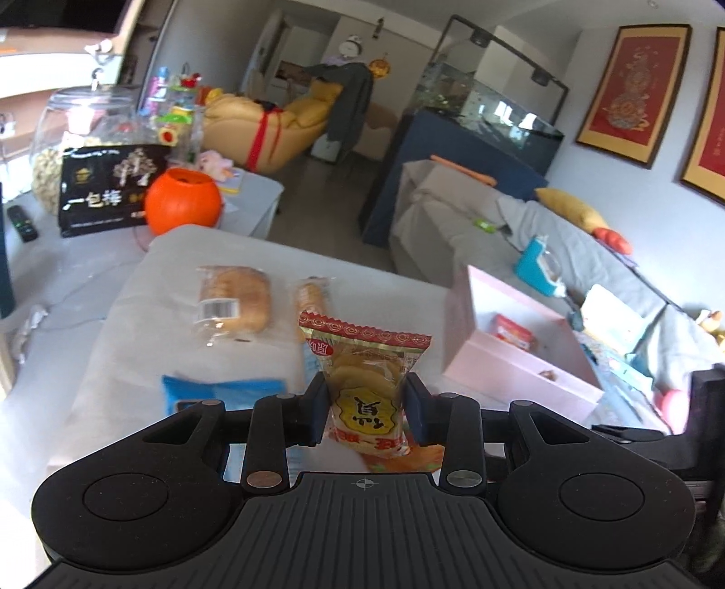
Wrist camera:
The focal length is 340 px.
> Tell me if the orange pumpkin pot at (184, 202) is nearer to the camera than 20 cm. Yes or no?
no
> depth check: the blue packet at (222, 392) vs the black bag at (107, 190), which is farther
black bag
> How far off is the blue packet at (222, 392) from the orange pumpkin pot at (184, 202), in centimetres?
42.4
> How far away from the viewer does the grey sofa at (567, 236) sit, in centimetres?
139.8
> Estimate the distance that separates the black bag at (107, 190) and the grey sofa at (567, 236). In centimetres, please.
172.4
> Is the spot at (376, 465) located more distant from the camera compared to the spot at (402, 75)? Yes or no?
no
> I want to know how far the spot at (161, 151) is from the camera. In centimetres, please.
52.9
> Does the gap between the lens and the spot at (272, 447) exceed 14 cm? Yes or no?
no
